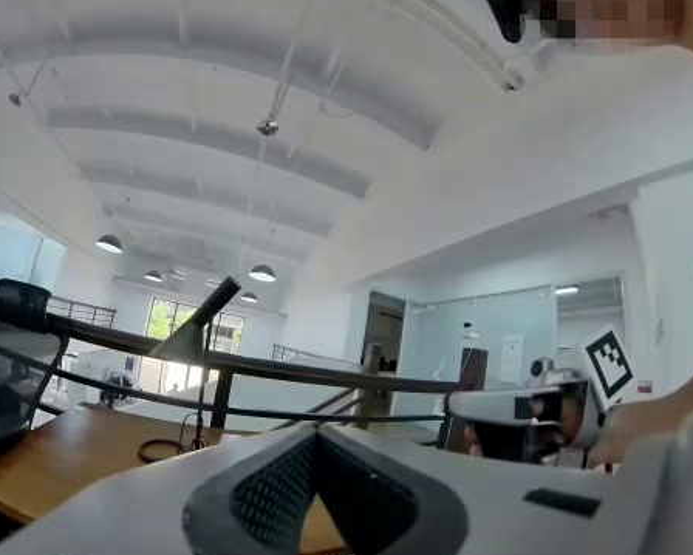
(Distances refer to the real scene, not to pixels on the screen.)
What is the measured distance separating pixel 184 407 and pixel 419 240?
7.875ft

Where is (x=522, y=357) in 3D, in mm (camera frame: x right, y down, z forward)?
(2531, 1059, 2856)

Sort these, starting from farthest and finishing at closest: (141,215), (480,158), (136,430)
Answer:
(141,215)
(480,158)
(136,430)

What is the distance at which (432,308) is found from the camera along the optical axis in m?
4.62

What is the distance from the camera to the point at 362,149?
10.332 ft

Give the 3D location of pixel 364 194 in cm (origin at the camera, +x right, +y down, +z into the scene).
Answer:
(31.8, -143.3, 397.1)

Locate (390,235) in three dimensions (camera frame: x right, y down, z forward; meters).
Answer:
(0.554, -0.526, 2.946)

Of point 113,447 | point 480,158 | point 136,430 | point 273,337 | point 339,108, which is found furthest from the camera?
point 273,337

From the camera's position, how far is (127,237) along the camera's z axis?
505.7 cm

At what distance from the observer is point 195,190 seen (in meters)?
4.16

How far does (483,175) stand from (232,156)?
139.15 inches

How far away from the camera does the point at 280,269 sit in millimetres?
6822

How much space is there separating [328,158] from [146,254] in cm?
639.2

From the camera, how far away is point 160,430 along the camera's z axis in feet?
1.76

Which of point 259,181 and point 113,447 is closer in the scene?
point 113,447

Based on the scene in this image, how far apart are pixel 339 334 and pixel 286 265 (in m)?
3.46

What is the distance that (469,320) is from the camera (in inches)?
150.31

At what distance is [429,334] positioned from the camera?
14.626 ft

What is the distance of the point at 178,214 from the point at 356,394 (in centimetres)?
568.8

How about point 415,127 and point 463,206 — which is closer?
point 463,206

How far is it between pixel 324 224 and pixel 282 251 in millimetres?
1645

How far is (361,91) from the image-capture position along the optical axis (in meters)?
2.31

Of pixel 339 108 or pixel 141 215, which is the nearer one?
pixel 339 108
